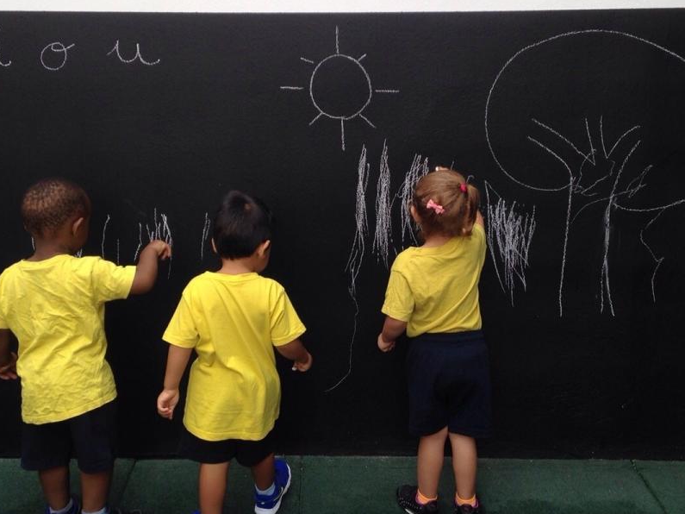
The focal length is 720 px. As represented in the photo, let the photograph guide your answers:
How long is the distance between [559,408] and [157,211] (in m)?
2.04

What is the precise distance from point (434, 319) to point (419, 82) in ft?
3.29

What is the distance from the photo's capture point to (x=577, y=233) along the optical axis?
3.15 m

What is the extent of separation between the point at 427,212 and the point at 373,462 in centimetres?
134

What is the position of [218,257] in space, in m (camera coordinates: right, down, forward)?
(-0.55, 0.00, 3.18)

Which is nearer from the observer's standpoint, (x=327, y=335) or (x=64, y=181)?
(x=64, y=181)

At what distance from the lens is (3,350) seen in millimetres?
2810

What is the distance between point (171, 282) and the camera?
10.5 ft

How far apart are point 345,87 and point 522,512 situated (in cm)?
193

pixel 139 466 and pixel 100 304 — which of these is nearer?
pixel 100 304

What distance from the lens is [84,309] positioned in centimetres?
265

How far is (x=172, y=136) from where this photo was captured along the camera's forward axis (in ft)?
10.1

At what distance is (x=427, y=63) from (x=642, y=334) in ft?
5.08

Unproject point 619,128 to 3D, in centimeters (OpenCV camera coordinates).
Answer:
(118, -55, 306)

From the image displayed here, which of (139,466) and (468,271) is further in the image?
(139,466)

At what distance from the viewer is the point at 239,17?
9.81ft

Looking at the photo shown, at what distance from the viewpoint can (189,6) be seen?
9.86 ft

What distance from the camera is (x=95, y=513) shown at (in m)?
2.80

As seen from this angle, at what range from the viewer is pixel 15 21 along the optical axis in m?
3.01

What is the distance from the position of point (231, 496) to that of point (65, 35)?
6.77ft

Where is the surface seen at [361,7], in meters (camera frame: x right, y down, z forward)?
(0.08, -1.04, 3.01)
